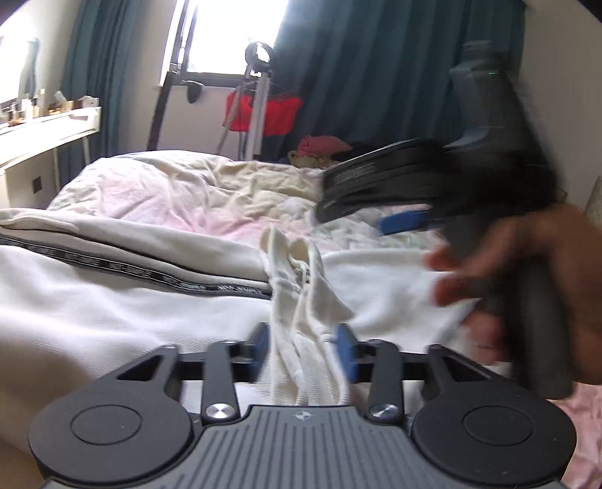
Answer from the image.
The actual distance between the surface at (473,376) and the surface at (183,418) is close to 8.7 centimeters.
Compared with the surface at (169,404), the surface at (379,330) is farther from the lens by 18.6 centimeters.
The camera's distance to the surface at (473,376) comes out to 7.5 centimeters.
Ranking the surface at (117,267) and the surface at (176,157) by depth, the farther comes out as the surface at (176,157).
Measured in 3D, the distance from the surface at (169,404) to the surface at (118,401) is 1.5 centimeters.
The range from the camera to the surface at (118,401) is 5.4 centimeters.
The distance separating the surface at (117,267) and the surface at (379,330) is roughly 25.5 centimeters.
